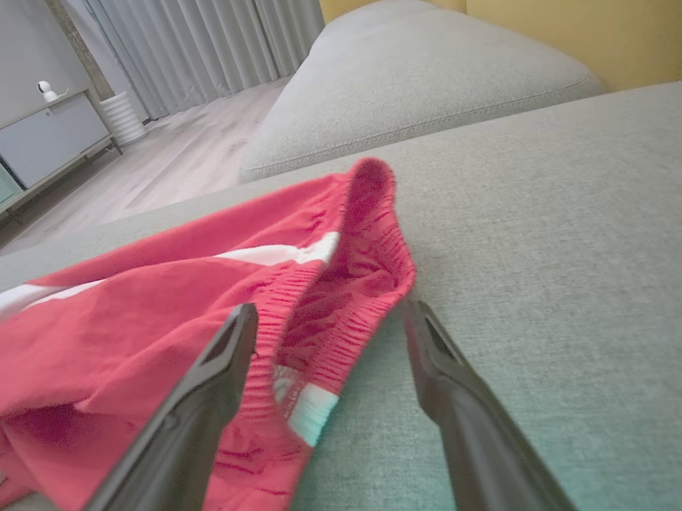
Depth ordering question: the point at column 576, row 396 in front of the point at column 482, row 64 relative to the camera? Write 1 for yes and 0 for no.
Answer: 1
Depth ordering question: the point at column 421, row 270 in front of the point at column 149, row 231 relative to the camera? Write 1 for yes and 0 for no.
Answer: 1
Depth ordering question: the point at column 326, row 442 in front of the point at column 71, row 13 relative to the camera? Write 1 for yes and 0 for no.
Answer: 1
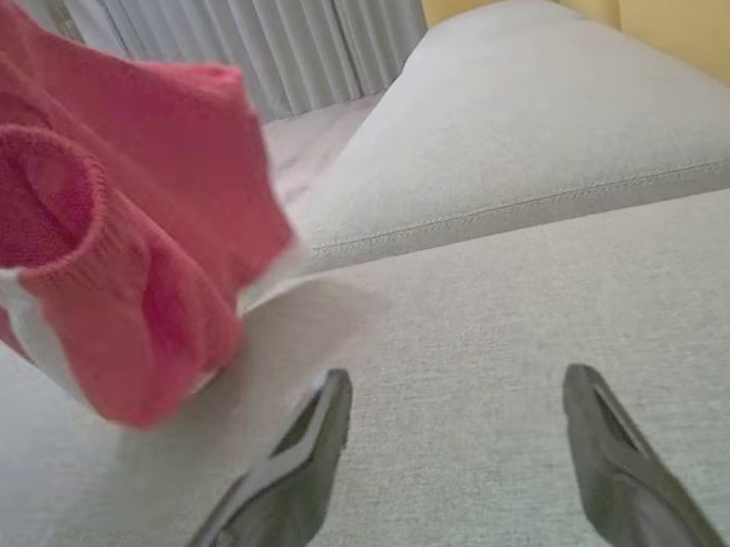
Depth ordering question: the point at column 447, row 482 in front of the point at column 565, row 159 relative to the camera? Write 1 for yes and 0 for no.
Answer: 1
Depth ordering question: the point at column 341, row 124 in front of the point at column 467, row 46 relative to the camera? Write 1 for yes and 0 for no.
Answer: 0
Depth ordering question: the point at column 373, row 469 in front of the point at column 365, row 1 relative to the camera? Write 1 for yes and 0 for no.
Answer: 1
